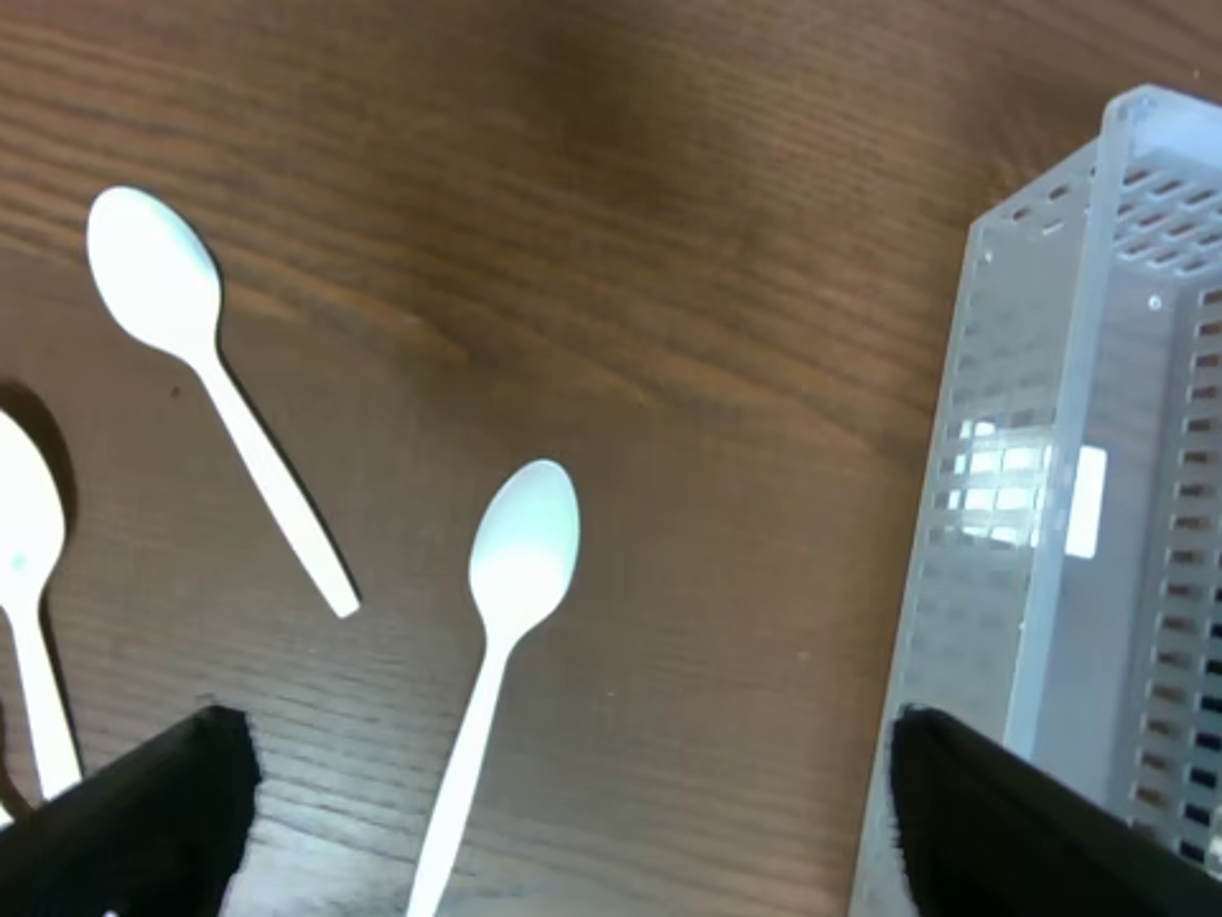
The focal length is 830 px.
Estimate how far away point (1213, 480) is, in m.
0.321
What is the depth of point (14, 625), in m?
0.272
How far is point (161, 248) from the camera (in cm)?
28.6
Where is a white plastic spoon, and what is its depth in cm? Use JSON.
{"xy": [154, 266], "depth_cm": 28.5}
